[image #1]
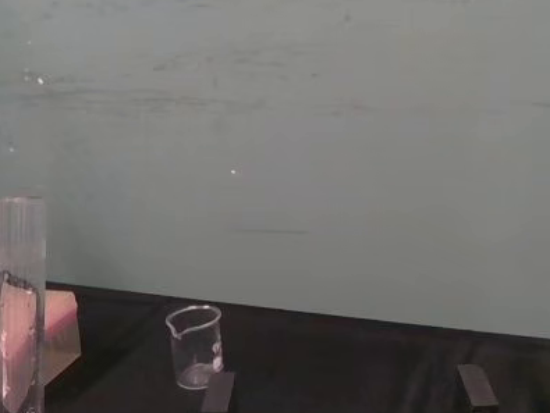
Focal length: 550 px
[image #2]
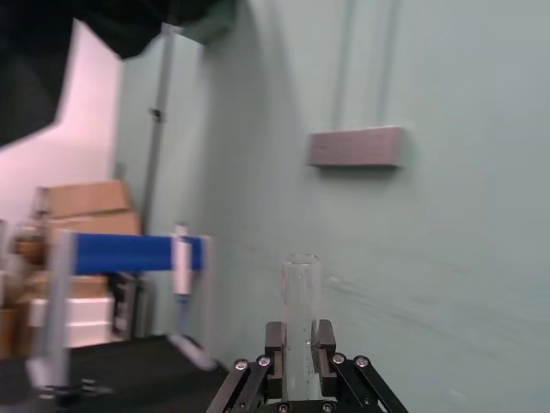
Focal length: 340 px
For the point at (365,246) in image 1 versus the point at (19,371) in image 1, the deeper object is the point at (365,246) in image 1.
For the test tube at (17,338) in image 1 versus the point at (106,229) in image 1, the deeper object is the point at (106,229) in image 1.
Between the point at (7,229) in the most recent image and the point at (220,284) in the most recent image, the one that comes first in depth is the point at (220,284) in the most recent image.
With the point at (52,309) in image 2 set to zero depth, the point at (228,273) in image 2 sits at 70.9 centimeters.
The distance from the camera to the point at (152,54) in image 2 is 199.3 centimeters.
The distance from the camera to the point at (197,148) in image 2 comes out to 148.7 centimeters.
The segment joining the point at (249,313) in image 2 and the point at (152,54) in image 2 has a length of 167.0 centimeters.
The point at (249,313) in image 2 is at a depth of 113.1 centimeters.
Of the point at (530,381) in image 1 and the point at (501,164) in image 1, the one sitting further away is the point at (501,164) in image 1.
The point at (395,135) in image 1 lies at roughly 70.4 centimeters from the camera.
